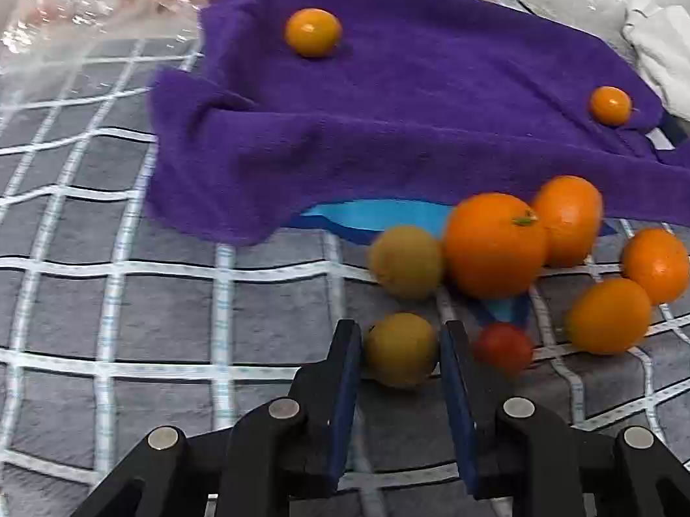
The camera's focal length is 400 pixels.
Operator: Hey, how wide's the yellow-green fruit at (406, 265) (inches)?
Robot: 1.1 inches
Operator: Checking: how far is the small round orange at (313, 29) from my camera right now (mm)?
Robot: 218 millimeters, roughly.
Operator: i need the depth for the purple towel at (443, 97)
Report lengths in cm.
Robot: It's 23.9 centimeters away.
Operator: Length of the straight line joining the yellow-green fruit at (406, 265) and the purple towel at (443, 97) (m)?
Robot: They're about 0.141 meters apart.
